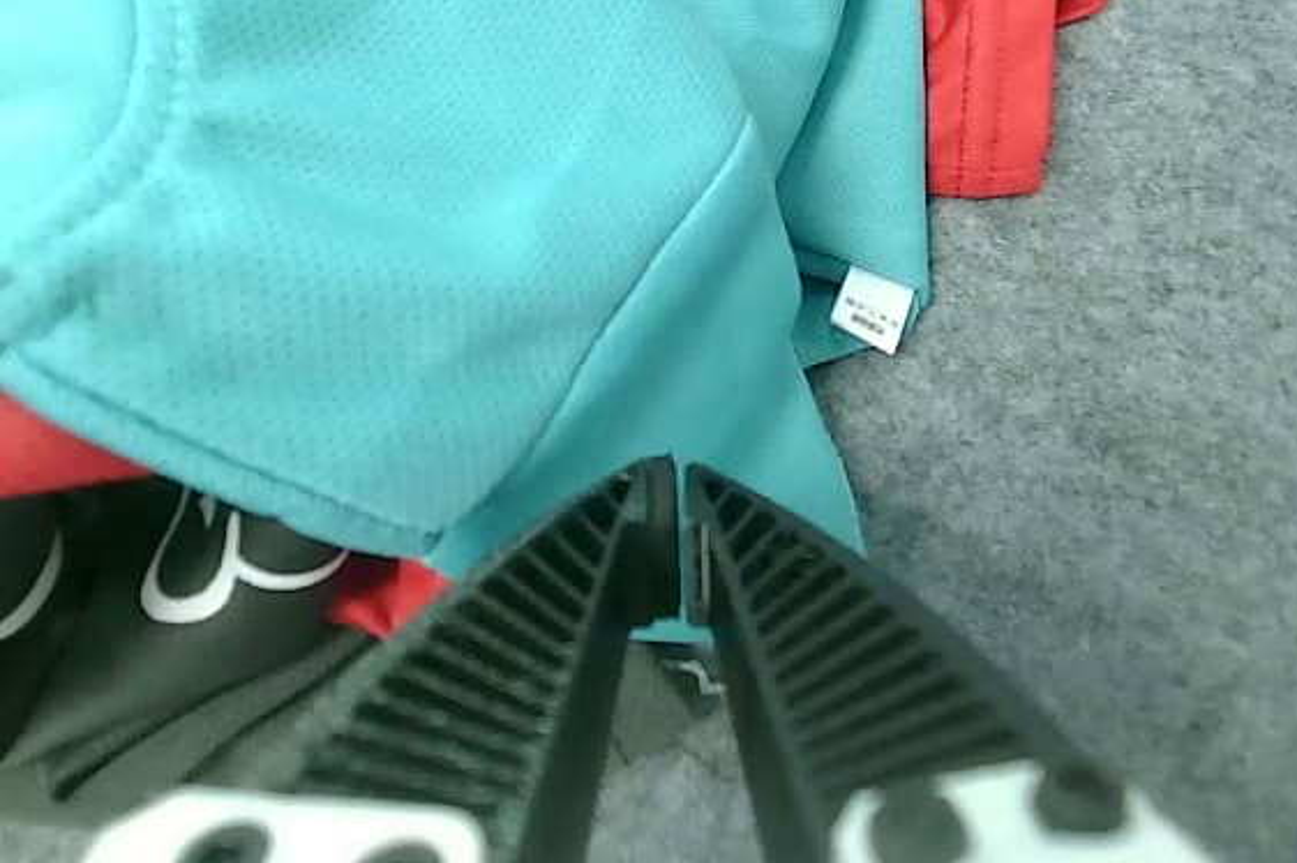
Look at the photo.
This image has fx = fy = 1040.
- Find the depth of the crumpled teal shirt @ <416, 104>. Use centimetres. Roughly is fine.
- Approximately 12 cm.
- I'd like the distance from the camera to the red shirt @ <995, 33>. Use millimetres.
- Approximately 210 mm.
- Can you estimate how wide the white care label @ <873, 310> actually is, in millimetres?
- Approximately 13 mm.
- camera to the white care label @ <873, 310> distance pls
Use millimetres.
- Approximately 193 mm.
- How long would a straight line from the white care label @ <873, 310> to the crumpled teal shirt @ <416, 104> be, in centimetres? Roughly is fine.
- Approximately 10 cm.
